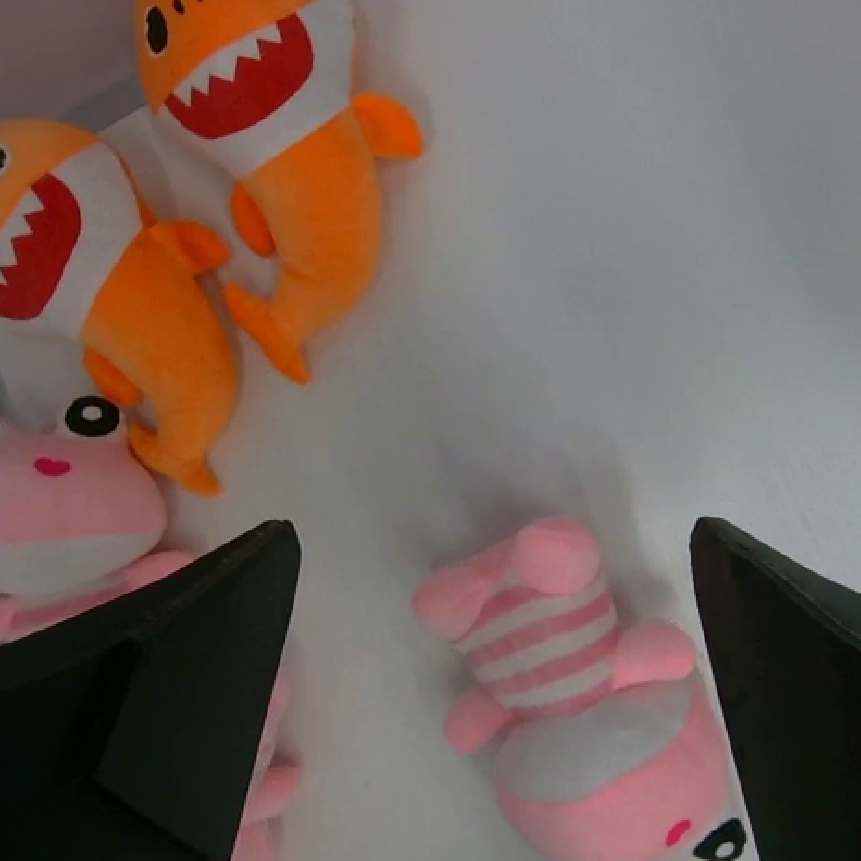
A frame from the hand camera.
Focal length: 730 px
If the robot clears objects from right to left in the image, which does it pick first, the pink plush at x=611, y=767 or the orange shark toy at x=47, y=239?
The pink plush.
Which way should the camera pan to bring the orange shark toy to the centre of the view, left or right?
Left.
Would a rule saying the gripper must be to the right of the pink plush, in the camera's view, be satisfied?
No.
